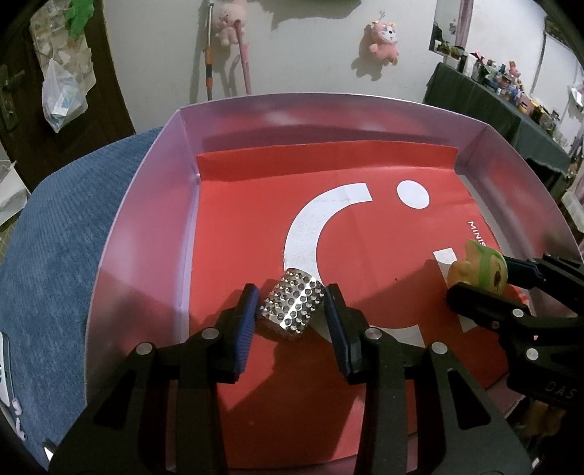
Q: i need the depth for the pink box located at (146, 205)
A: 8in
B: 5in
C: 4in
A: C
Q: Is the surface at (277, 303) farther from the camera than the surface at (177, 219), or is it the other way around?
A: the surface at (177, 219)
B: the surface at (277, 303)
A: A
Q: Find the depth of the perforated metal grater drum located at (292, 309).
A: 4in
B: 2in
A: A
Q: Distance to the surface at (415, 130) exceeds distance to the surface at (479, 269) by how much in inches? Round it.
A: 3in
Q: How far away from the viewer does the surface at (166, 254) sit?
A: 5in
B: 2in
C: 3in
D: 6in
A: A
